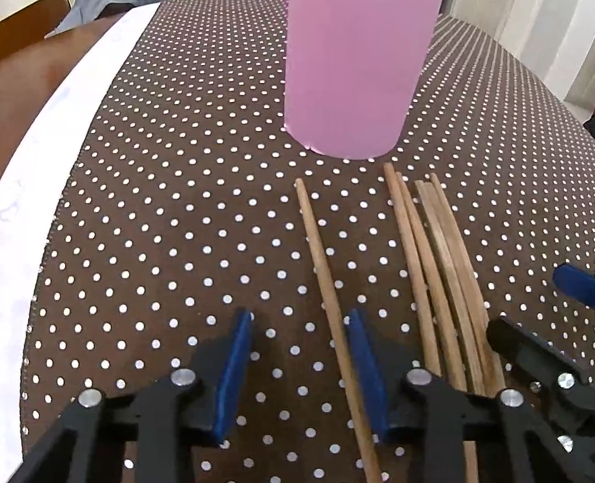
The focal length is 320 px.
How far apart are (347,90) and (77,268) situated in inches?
6.22

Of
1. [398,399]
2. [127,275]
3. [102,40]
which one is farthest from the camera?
[102,40]

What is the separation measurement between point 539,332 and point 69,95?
0.387m

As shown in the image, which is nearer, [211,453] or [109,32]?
[211,453]

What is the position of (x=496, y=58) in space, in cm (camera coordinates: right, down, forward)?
(29.2, -26.8, 34.0)

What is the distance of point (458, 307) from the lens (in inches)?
5.04

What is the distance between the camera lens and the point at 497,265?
144 millimetres

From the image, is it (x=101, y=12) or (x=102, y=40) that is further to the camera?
(x=101, y=12)

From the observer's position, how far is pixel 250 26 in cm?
29.5

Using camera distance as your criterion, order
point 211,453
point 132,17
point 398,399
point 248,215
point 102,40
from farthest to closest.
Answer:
point 132,17 → point 102,40 → point 248,215 → point 211,453 → point 398,399

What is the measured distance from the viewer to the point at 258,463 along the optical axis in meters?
0.093

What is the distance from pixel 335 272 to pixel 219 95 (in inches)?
6.17

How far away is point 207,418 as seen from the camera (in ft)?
0.214

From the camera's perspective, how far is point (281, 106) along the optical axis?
20.3 centimetres

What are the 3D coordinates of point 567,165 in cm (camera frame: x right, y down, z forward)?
(24.8, -6.9, 20.7)

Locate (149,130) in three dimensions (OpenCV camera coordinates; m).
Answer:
(-0.097, -0.073, 0.183)

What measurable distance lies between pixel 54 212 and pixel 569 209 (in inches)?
13.77

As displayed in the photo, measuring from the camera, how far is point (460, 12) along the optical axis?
7.839 ft

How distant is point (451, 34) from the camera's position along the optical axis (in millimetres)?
367

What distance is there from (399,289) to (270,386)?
0.225 ft

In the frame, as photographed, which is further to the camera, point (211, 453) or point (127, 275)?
point (127, 275)

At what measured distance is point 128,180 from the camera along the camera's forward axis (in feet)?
0.523

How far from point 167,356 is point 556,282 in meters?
0.203
